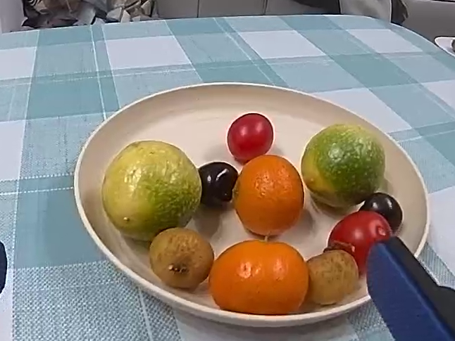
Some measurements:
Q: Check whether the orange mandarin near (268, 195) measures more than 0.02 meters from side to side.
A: Yes.
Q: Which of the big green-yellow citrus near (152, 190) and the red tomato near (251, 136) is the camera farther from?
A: The red tomato.
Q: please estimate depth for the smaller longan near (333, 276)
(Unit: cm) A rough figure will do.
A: 17 centimeters.
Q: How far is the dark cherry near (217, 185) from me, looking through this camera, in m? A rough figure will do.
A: 0.22 meters.
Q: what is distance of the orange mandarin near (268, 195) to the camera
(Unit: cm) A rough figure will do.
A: 20 centimeters.
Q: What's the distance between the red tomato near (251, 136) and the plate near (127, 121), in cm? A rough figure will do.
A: 8 centimeters.
